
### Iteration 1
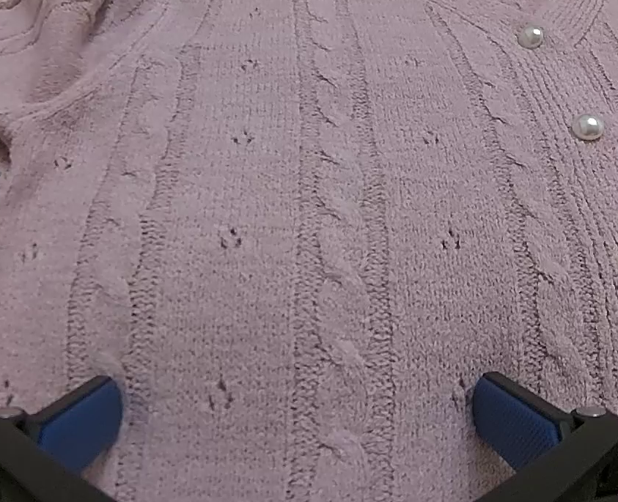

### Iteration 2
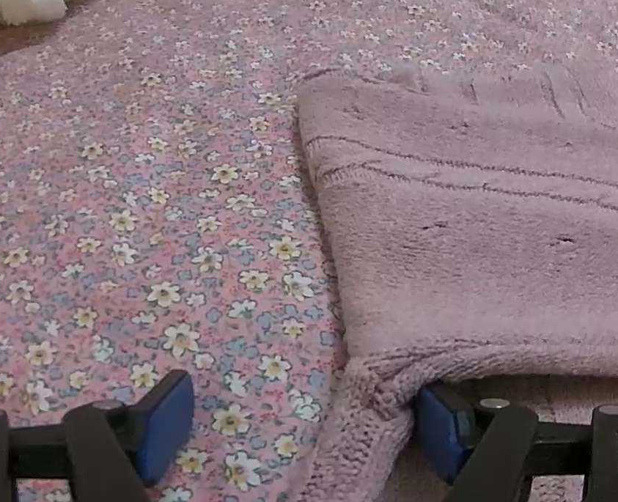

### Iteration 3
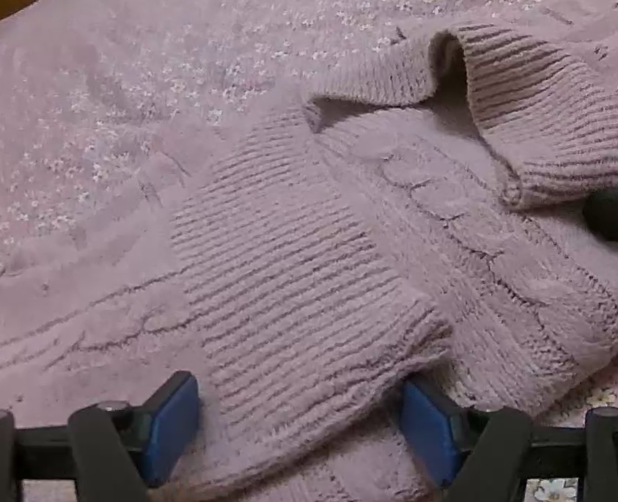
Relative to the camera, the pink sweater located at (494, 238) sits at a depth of 17.1 centimetres.
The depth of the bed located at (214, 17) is 50.7 centimetres.
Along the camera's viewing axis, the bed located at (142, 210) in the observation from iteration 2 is 21.8 centimetres out.
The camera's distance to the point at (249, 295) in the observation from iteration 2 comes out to 18.5 centimetres.
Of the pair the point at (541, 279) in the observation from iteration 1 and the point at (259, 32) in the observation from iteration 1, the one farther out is the point at (259, 32) in the observation from iteration 1.
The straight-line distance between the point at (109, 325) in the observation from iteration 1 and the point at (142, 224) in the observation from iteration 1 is 3.7 centimetres.
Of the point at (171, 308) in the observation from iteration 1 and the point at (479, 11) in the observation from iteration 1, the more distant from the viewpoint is the point at (479, 11) in the observation from iteration 1.
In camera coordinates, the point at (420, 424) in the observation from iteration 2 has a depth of 12.7 centimetres.
